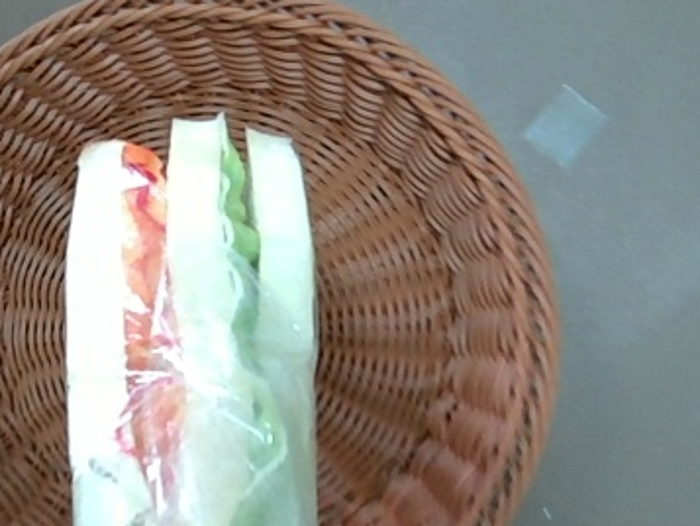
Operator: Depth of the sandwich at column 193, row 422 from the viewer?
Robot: Roughly 12.1 centimeters from the viewpoint.
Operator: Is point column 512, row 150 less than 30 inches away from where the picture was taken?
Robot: Yes
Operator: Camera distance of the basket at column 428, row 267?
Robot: Maybe 34.7 centimeters.
